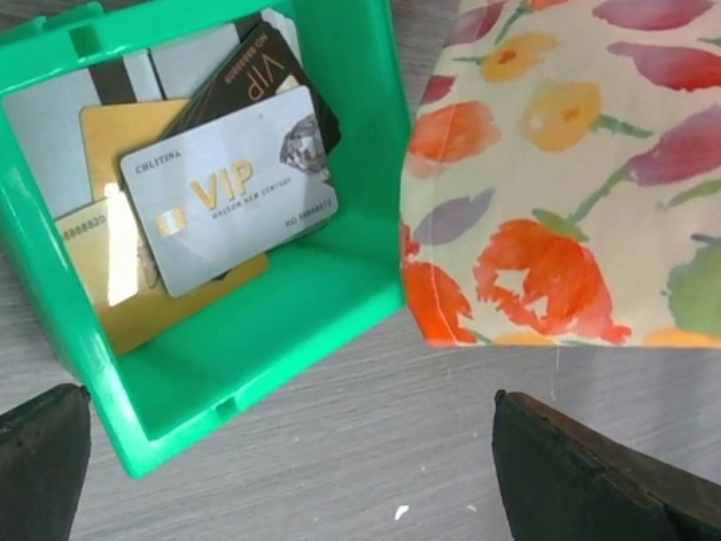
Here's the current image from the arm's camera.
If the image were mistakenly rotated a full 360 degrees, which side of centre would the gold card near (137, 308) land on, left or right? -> left
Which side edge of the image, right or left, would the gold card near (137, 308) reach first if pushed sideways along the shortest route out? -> left
